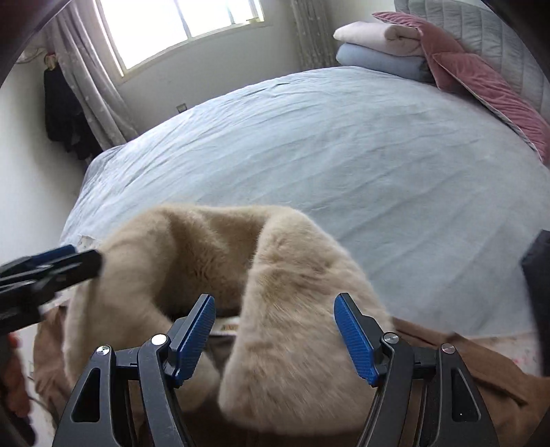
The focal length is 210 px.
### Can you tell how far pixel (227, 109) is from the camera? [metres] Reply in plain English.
Pixel (227, 109) sits about 0.599 metres away.

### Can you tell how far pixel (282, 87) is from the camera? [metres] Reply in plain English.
Pixel (282, 87) sits about 0.657 metres away.

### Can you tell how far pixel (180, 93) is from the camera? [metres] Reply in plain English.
Pixel (180, 93) sits about 1.423 metres away.

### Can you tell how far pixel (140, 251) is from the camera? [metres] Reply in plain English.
Pixel (140, 251) sits about 0.128 metres away.

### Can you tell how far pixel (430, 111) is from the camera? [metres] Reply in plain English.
Pixel (430, 111) sits about 0.398 metres away.

